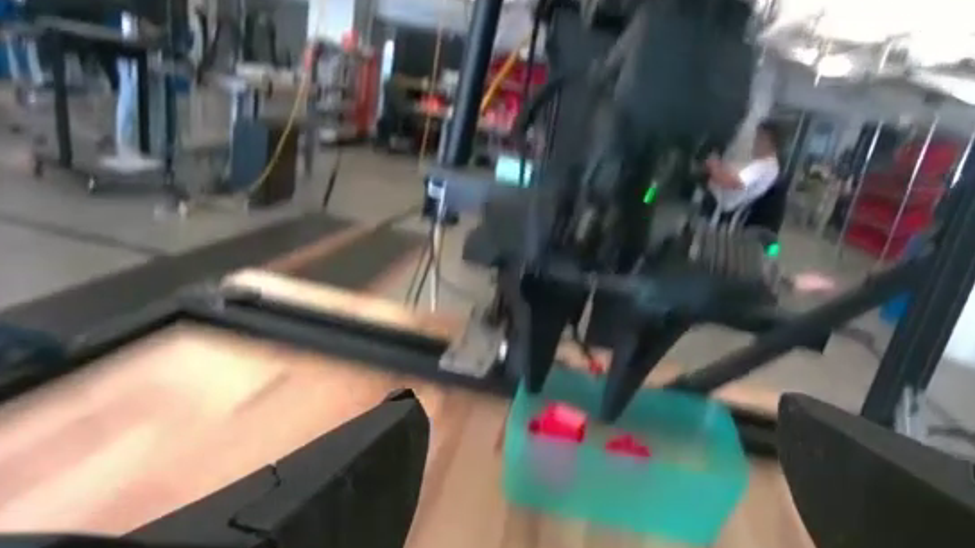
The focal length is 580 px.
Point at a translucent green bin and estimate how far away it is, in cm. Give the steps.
Location: (665, 496)
Edges: (505, 430), (746, 481)
Size in pixels = sqrt((746 - 505)^2 + (481 - 430)^2) = 246 px
Physical size ≈ 17.9 cm
Distance from the camera = focal length * physical size / size in pixels = 580 * 17.9 / 246 = 42.2 cm
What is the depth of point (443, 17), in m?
4.995
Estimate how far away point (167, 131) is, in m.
4.058
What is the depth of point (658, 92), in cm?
25.2
